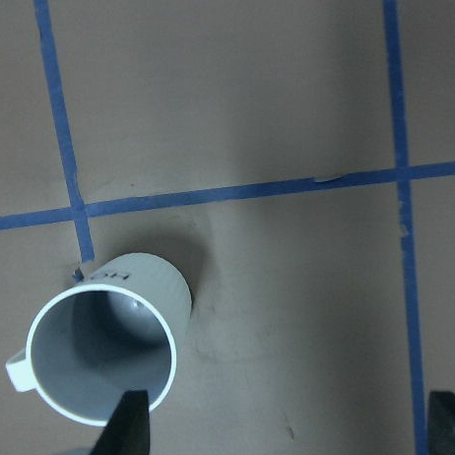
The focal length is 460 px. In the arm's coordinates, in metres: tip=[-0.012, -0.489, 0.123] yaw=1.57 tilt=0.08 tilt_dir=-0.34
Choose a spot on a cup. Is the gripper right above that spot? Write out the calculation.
Cup: pixel (105, 339)
Going straight down, the gripper lands at: (274, 287)
Gap right in the image ≈ -0.109 m
Gap up in the image ≈ -0.031 m
Image right, in the arm's axes = (cos(yaw), sin(yaw)) = (cos(1.57), sin(1.57)) = (0.001, 1.000)
Image up, in the arm's axes = (-sin(yaw), cos(yaw)) = (-1.000, 0.001)
Move = gap right × image right + gap up × image up = -0.109 × (0.001, 1.000) + (-0.031) × (-1.000, 0.001) = (0.031, -0.109) m
New position = tip + move = (-0.012, -0.489) + (0.031, -0.109) = (0.019, -0.598) m
Length of the move = √(0.031² + (-0.109)²) = 0.113 m
Lined up (within 0.02 m)? 0.113 ≥ 0.02, so no
